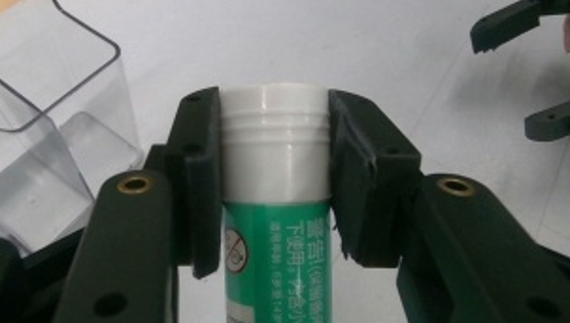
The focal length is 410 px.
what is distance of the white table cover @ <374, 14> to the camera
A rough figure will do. about 14in
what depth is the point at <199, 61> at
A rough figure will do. about 12in
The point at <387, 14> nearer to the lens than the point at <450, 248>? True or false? false
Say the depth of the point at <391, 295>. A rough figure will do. about 9in
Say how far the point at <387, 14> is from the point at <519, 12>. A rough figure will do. about 4in
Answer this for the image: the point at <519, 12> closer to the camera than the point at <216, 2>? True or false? true
